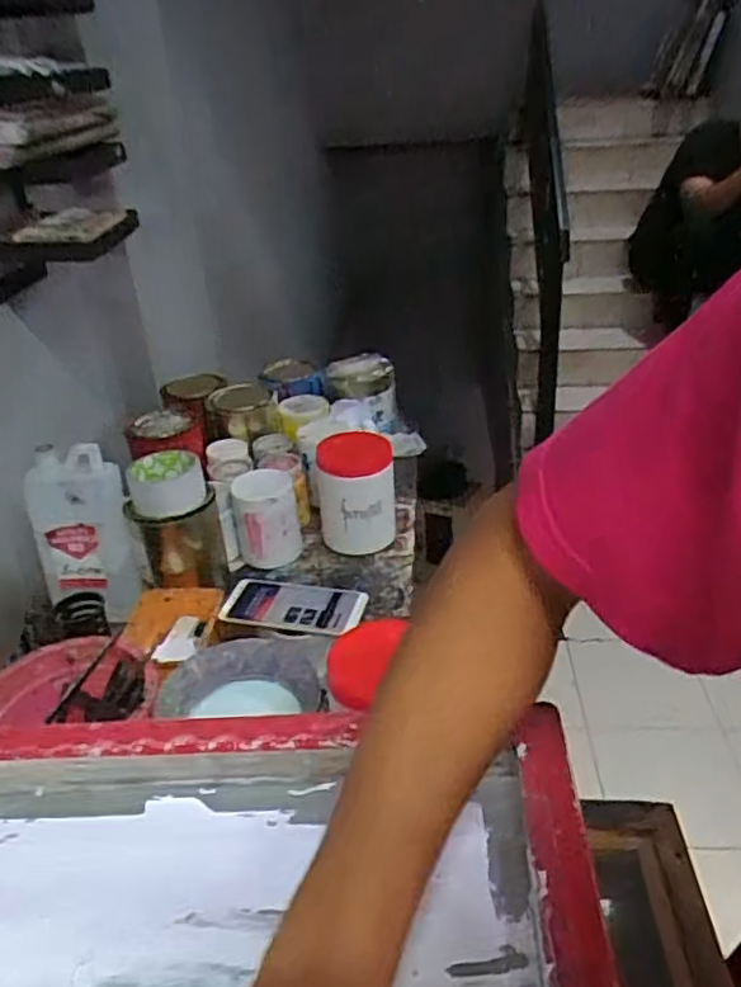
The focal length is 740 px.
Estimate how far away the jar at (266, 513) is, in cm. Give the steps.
Endpoints: (258, 468), (275, 569)
True span ~ 13.7 cm
Span in the image = sqrt((275 - 258)**2 + (569 - 468)**2) = 102 px
Distance = focal length * true span / span in the image = 740 * 13.7 / 102 = 99.4 cm
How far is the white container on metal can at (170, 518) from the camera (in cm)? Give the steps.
Endpoints: (164, 450), (189, 588)
True span ~ 17.1 cm
Span in the image = sqrt((189 - 164)**2 + (588 - 450)**2) = 140 px
Distance = focal length * true span / span in the image = 740 * 17.1 / 140 = 90.4 cm
